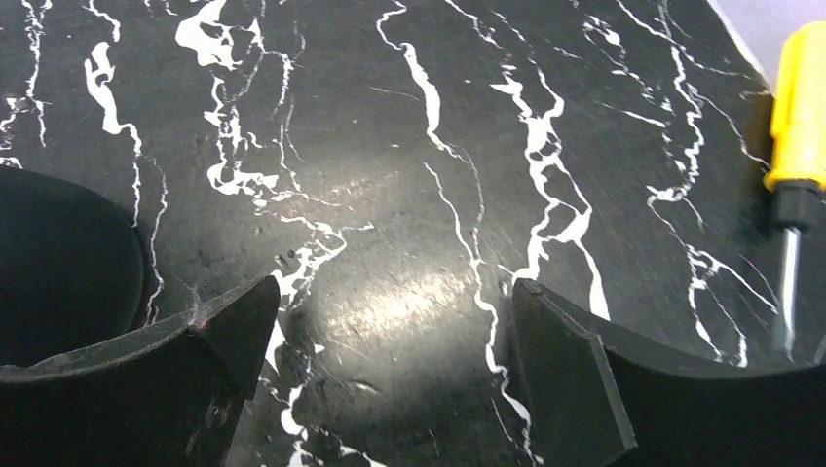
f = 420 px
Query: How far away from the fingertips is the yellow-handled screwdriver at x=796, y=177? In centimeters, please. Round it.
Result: 16 cm.
